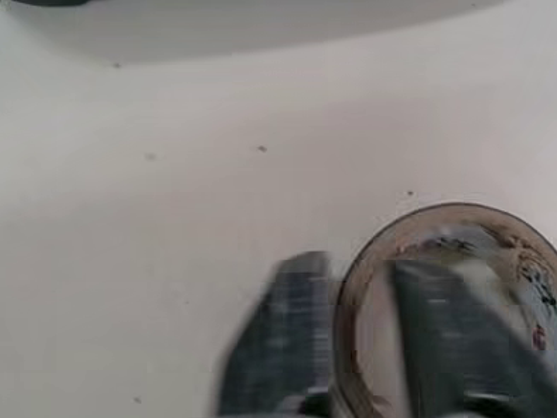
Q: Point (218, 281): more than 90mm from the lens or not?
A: yes
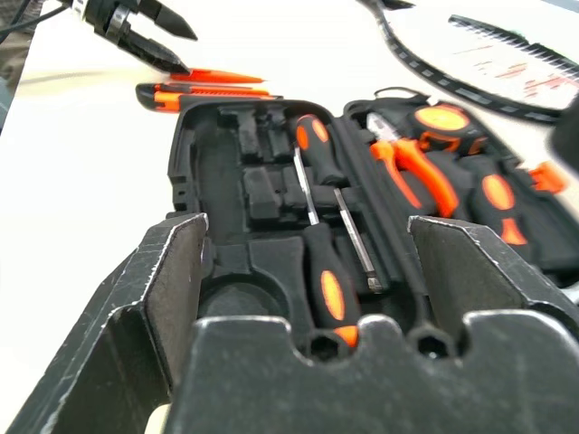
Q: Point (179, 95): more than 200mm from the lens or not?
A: yes
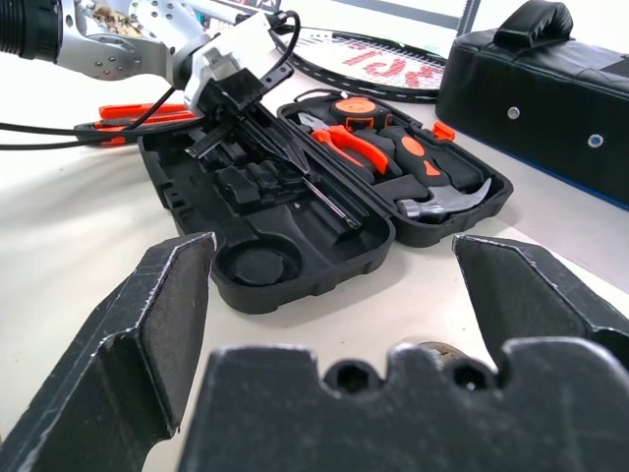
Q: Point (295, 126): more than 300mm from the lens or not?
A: yes
